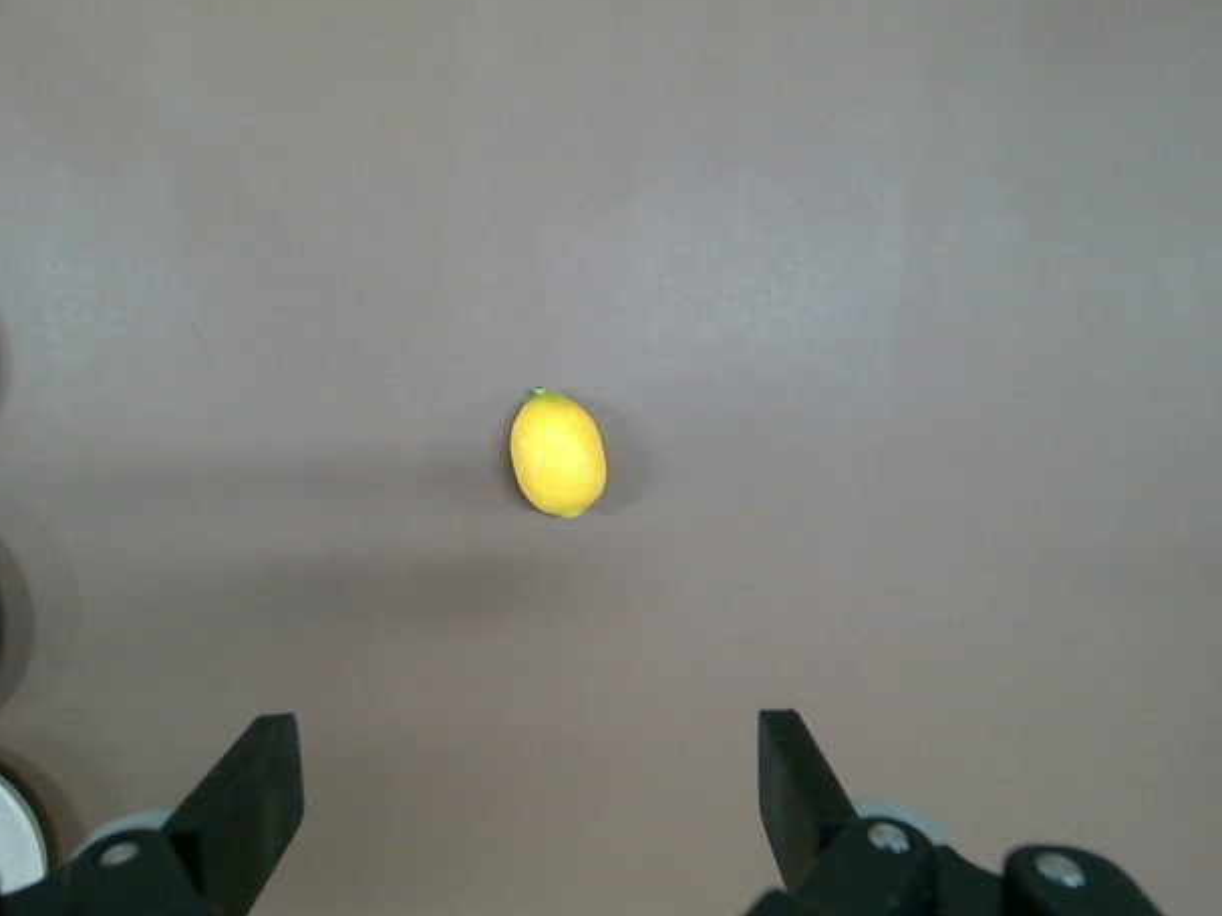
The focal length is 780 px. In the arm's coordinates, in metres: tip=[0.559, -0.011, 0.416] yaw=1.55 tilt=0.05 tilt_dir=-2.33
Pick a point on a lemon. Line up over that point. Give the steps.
Lemon: at (560, 455)
Spot straight below the gripper: (583, 482)
Error right in the picture ≈ -0.015 m
Error up in the picture ≈ 0.019 m
Picture right, in the arm's axes = (cos(yaw), sin(yaw)) = (cos(1.55), sin(1.55)) = (0.021, 1.000)
Picture up, in the arm's axes = (-sin(yaw), cos(yaw)) = (-1.000, 0.021)
Move = error right · picture right + error up · picture up = -0.015 · (0.021, 1.000) + 0.019 · (-1.000, 0.021) = (-0.019, -0.015) m
Target = tip + move = (0.559, -0.011) + (-0.019, -0.015) = (0.540, -0.026) m
Length of the move = √((-0.019)² + (-0.015)²) = 0.024 m
Lined up before the move (within 0.02 m)? 0.024 ≥ 0.02, so no
